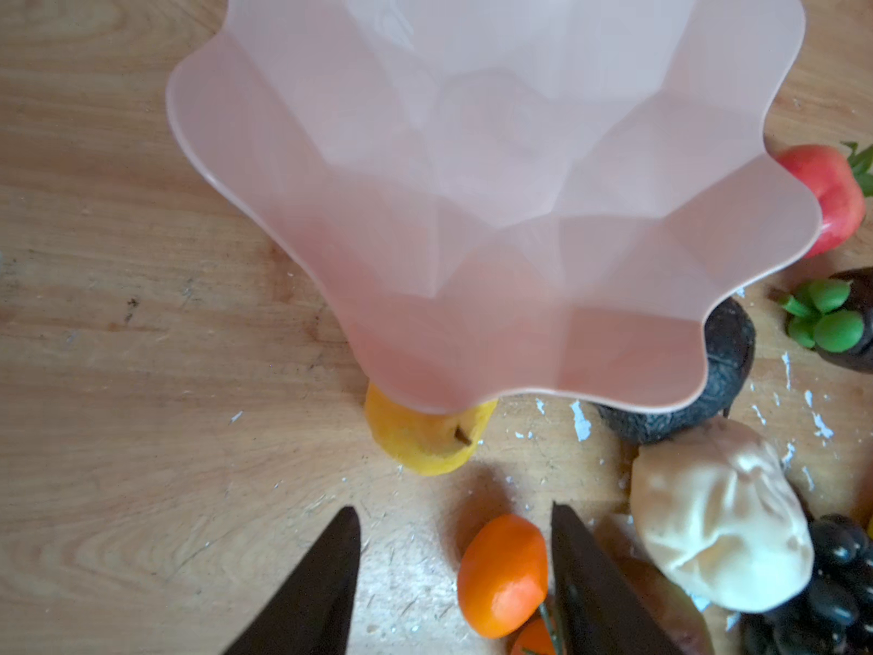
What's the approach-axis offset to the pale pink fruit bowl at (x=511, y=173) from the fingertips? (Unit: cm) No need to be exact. Approximately 14cm.
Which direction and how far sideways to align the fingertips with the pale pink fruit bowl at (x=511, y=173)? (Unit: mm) 32mm to the right.
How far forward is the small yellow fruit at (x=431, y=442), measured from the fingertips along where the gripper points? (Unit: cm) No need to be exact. Approximately 3cm.
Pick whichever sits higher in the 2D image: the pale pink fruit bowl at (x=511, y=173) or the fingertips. The pale pink fruit bowl at (x=511, y=173).
